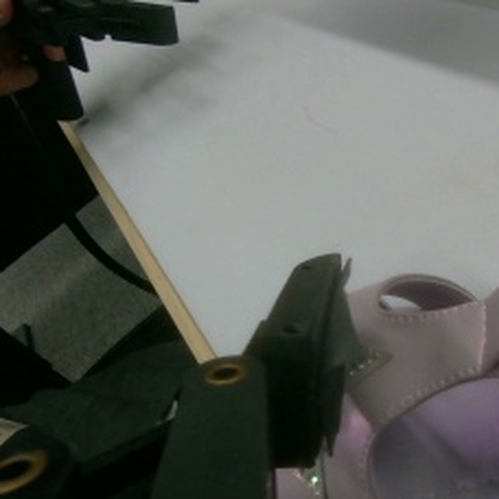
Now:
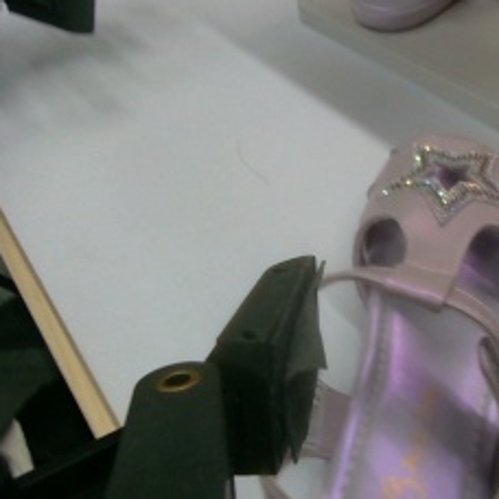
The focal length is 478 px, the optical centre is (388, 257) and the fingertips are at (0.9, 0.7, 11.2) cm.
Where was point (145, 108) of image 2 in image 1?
[227, 97]
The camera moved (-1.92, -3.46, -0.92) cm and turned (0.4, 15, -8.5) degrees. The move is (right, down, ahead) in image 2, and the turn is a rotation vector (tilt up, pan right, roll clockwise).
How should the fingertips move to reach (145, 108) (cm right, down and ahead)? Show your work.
Match in image 1: (227, 97)
Lens distortion: small
Without the rotation = (227, 97) rotated by (-0.4, -15, 8.5) degrees = (102, 45)
Parallax in y = 45 − 108 = -63 px
Pixels from centre = 45 − 257 = -212 px
Depth = (focal length × move down − pixels from centre × move ahead) / parallax = (478 × (-3.46) − (-212) × (-0.92)) / (-63) = (-1653.88 − 195.04) / (-63) = -1848.92 / (-63) = 29.3 cm
Right of the camera ≈ -15.1 cm
Down from the camera ≈ -9.2 cm
From the fingertips = (right, down, depth) − fingertips = (-15.1, -9.2, 29.3) − (0.9, 0.7, 11.2) = (-16.0, -9.9, 18.1) cm
Between the fingers? no
